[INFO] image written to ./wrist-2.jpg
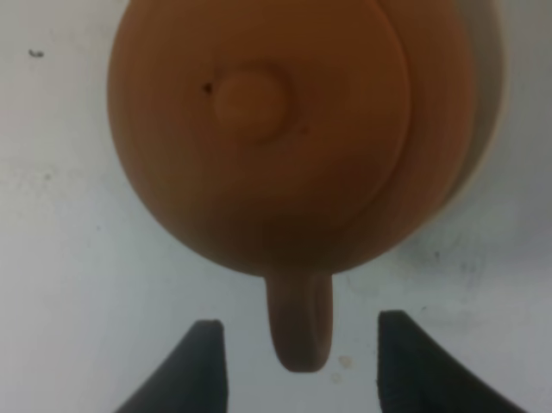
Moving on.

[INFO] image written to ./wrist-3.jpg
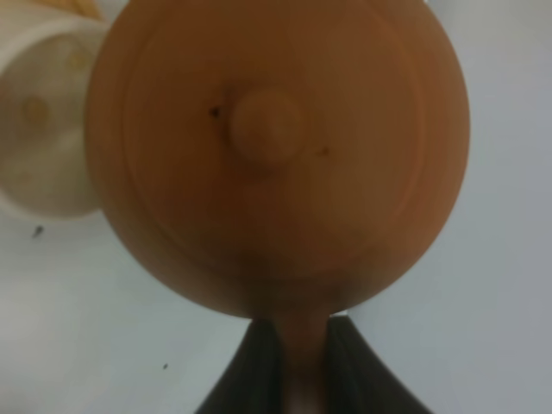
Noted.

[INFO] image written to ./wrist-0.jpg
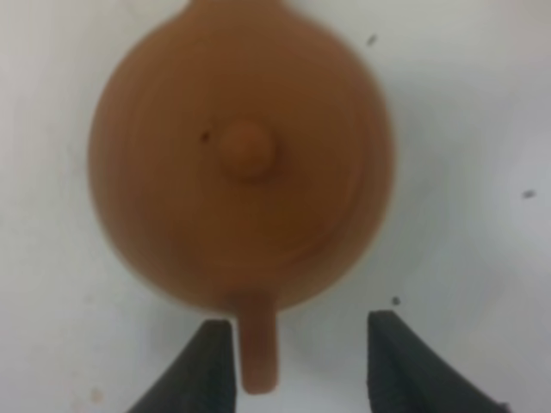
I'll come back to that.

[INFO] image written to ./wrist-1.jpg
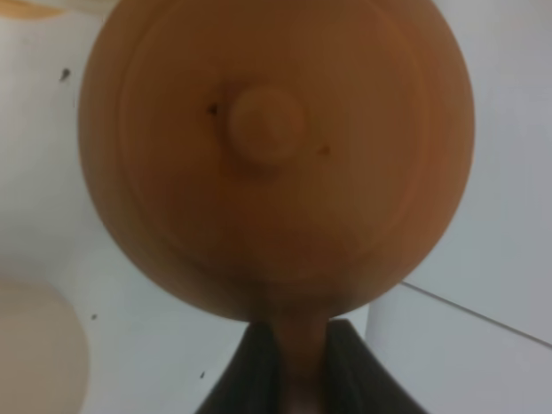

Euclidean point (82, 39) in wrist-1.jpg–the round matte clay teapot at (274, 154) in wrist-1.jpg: 10.1cm
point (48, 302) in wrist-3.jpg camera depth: 21.7cm
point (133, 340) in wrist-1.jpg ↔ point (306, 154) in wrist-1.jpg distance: 17.0cm
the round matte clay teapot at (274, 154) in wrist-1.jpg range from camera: 13.8cm
